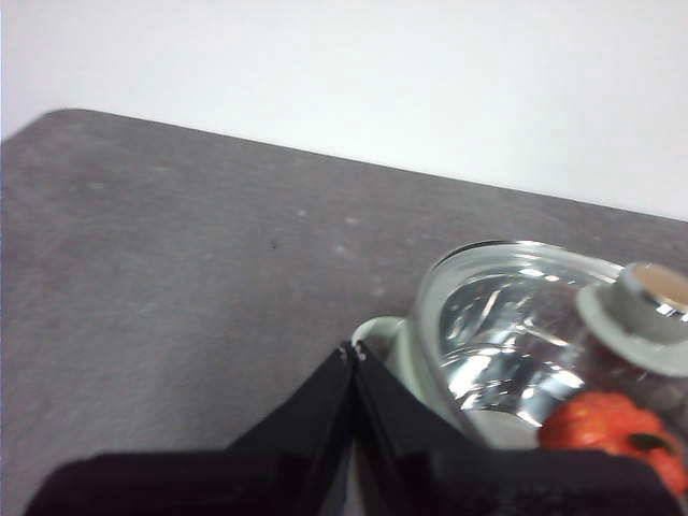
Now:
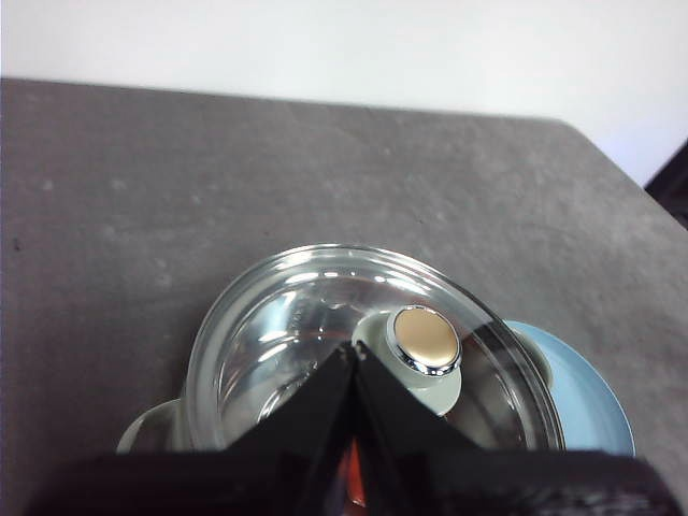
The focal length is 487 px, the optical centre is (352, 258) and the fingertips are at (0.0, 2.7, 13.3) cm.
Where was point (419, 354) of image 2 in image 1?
[669, 298]
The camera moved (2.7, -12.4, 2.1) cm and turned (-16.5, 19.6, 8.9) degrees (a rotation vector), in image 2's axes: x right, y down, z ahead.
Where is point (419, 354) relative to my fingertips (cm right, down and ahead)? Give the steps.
Same point in image 1: (669, 298)
Lens distortion: small
Corrected for the turn = (669, 298) rotated by (16.5, -19.6, -8.9) degrees = (466, 127)
Shift in y = 127 - 354 = -227 px
Pixels from centre = 127 - 258 = -131 px
Depth = (focal length * move down - pixels from centre * move ahead) / shift = (487 * (-12.4) - (-131) * 2.1) / (-227) = (-6038.8 - (-275.1)) / (-227) = -5763.7 / (-227) = 25.4 cm
Right of the camera = (x - centre x) * depth / focal length = (419 - 352) * 25.4 / 487 = 3.5 cm
Down from the camera = (y - centre y) * depth / focal length = (354 - 258) * 25.4 / 487 = 5.0 cm
Offset = (right, down, depth) - fingertips = (3.5, 5.0, 25.4) - (0.0, 2.7, 13.3) = (3.5, 2.3, 12.1) cm
Between the fingers? no
